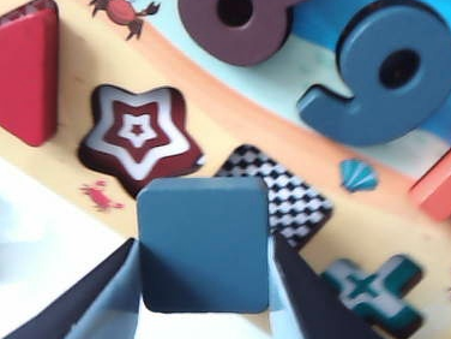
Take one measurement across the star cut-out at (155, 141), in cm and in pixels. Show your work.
True size ≈ 3.3 cm
Endpoints: (83, 138), (196, 143)
Size in pixels = √((196 − 83)² + (143 − 138)²) = 113 px
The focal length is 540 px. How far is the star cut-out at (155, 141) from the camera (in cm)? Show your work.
Depth = focal length × true size / size in pixels = 540 × 3.3 / 113 = 15.8 cm
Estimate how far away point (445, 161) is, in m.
0.149
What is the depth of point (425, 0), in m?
0.136
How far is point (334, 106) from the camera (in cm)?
14.0
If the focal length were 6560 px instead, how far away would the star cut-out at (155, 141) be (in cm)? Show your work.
Depth = focal length × true size / size in pixels = 6560 × 3.3 / 113 = 191.6 cm
